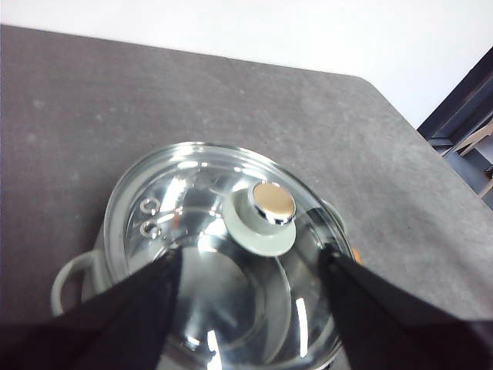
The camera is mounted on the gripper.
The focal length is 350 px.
From the camera's view, if a tape measure were pulled out from the gripper to reach the lid near x=208, y=254, which way would it extend, right or left?
[A] right
[B] left
Answer:
[B] left
If this were one lens of a stereo pair, which would show the smaller disparity between left and right images: the lid near x=208, y=254 or the knob near x=266, y=216?
[A] the lid
[B] the knob
Answer:
[A] the lid
